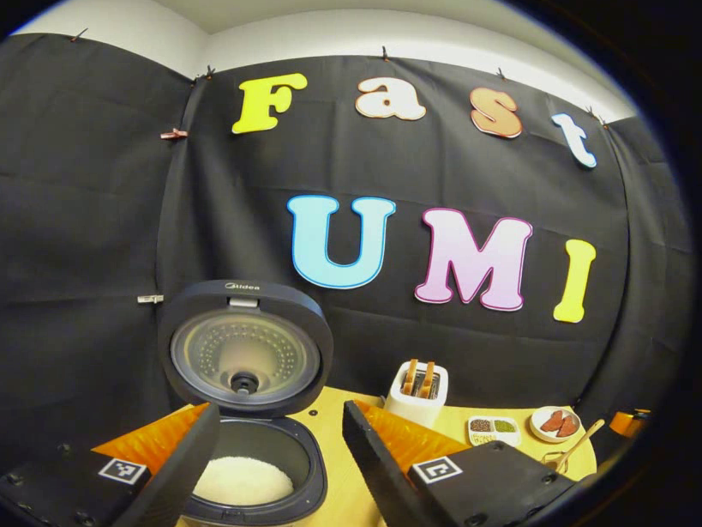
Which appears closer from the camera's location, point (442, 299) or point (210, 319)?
point (210, 319)

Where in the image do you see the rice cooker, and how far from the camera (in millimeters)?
[253,474], 292 millimeters

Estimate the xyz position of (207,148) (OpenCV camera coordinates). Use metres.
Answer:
(-0.527, -0.533, 0.877)

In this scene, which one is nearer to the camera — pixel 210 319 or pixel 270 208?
pixel 210 319

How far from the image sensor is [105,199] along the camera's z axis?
0.595 metres

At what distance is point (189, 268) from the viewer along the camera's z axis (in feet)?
2.871

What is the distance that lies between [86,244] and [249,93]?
0.905 m

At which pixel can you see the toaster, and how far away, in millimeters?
[417,393], 503 millimeters

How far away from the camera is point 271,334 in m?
0.309

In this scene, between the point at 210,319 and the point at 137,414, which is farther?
the point at 137,414

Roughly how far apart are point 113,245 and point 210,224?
35.9cm

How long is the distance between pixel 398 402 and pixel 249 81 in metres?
1.357

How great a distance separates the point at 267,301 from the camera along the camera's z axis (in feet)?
0.907

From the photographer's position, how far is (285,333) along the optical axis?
1.015 ft

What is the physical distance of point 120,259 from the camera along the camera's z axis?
671 millimetres

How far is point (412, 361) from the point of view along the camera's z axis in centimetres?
56.1

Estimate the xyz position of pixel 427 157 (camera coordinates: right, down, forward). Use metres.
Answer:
(0.254, -0.369, 0.775)

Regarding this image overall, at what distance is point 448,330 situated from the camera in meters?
0.751

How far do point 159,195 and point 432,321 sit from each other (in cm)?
108.7
